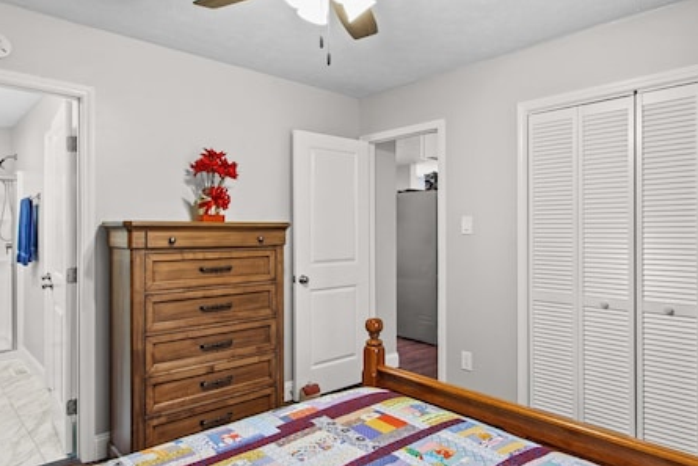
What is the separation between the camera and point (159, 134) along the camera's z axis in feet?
10.0

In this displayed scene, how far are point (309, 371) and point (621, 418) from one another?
2.09 metres

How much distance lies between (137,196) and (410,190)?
3.58 metres

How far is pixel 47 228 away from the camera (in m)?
3.52

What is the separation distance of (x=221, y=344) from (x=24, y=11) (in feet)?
6.70

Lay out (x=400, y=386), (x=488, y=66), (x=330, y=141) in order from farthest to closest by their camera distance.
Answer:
(x=330, y=141) > (x=488, y=66) > (x=400, y=386)

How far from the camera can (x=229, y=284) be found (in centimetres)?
283

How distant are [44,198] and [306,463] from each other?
10.8 ft

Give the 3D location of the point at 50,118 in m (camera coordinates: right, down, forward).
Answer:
(-2.25, -0.87, 3.72)

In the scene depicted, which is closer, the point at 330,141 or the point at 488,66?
the point at 488,66

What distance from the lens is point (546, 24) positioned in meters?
2.64

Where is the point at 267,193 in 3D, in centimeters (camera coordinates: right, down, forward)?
(-60, -29, 357)

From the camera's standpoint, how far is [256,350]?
115 inches

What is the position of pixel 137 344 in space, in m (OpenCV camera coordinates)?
(-1.08, 0.57, 2.50)

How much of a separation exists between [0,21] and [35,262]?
106 inches

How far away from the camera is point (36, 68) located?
2.62 metres

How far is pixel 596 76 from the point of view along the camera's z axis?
8.79ft

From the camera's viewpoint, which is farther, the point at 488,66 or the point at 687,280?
the point at 488,66

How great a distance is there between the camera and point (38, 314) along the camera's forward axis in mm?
4342

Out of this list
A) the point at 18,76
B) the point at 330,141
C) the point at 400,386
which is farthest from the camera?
the point at 330,141

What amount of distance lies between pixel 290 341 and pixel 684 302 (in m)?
2.53

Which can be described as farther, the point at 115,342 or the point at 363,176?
the point at 363,176

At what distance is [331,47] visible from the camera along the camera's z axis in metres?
3.02
